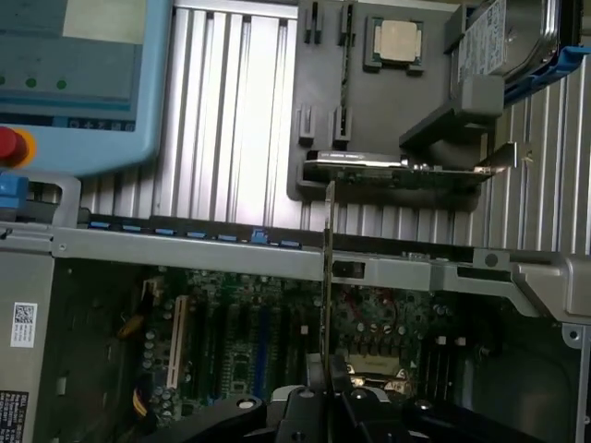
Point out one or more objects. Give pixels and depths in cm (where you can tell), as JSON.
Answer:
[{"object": "teach pendant", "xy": [74, 84], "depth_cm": 34.7}, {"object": "parts tray", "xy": [370, 120], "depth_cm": 38.7}, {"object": "CPU", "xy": [398, 42], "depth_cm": 37.7}, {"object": "hard drive", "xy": [513, 37], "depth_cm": 28.1}, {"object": "ram", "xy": [330, 277]}]

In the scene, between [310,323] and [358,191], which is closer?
[310,323]

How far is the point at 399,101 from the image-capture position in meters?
0.389

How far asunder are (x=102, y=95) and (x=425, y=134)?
1.013ft

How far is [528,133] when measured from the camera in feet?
1.332

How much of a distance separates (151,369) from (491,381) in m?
0.322

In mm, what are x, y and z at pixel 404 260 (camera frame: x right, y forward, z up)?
(67, 221, -21)

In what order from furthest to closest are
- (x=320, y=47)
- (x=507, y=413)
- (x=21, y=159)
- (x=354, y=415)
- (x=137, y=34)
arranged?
(x=320, y=47) > (x=137, y=34) > (x=21, y=159) > (x=507, y=413) > (x=354, y=415)

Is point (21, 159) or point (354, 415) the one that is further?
point (21, 159)

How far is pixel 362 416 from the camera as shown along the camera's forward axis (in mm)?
92

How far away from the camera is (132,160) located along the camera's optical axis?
34.0cm

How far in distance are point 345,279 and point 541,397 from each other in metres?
0.182

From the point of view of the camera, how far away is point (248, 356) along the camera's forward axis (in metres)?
0.362

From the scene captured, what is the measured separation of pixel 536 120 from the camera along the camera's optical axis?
40.7 cm

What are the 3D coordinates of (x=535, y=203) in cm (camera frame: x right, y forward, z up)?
(26.8, 40.2, 2.5)

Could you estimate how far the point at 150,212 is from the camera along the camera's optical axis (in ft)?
1.246

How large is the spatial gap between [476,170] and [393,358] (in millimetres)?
199

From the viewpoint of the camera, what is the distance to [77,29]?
0.351 m
